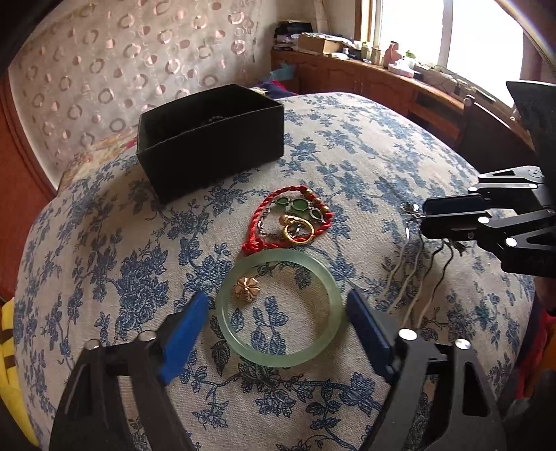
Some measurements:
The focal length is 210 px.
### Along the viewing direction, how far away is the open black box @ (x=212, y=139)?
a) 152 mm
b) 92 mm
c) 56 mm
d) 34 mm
a

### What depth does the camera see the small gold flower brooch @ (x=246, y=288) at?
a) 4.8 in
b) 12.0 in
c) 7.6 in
a

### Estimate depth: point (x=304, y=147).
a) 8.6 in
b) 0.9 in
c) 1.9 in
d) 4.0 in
a

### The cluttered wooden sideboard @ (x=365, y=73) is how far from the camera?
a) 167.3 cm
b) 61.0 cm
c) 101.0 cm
c

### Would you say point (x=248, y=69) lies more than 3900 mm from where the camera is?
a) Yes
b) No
b

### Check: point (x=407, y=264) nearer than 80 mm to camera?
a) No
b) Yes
a

